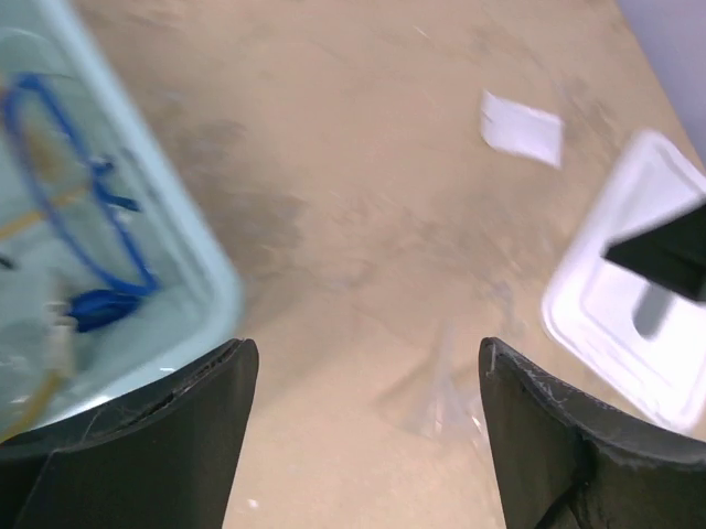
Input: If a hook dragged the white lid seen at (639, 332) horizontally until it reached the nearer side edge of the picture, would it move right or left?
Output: right
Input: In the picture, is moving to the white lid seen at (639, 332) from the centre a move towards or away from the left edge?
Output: away from
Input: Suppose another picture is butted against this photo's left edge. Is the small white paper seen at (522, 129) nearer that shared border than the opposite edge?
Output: no
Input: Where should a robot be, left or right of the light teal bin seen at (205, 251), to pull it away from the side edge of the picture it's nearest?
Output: right
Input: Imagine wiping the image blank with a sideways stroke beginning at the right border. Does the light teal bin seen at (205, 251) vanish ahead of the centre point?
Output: no
